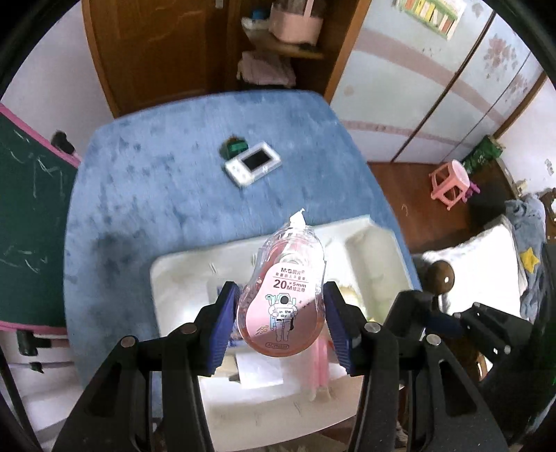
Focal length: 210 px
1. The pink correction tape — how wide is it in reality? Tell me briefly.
Looks like 3.6 cm.
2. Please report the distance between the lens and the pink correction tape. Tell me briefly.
Around 9.8 cm.
